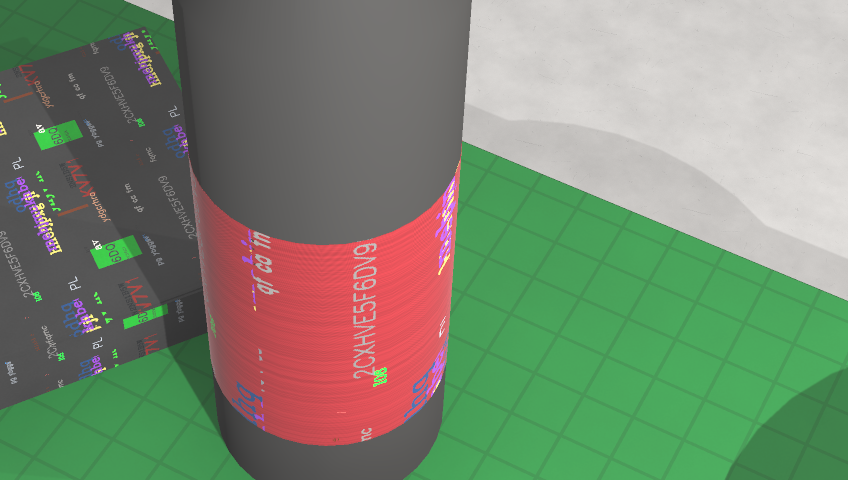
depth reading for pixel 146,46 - 77 cm
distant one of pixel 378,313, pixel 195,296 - pixel 195,296
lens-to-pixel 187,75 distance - 52 cm
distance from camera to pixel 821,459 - 69 cm
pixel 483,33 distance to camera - 211 cm
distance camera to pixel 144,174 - 73 cm
